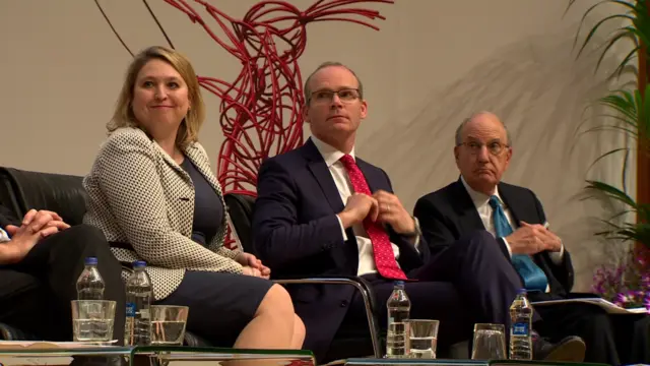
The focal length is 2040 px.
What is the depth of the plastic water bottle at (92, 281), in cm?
526.6
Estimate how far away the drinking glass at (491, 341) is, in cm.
530.9
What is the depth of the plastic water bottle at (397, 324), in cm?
641.8
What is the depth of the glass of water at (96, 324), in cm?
468.7
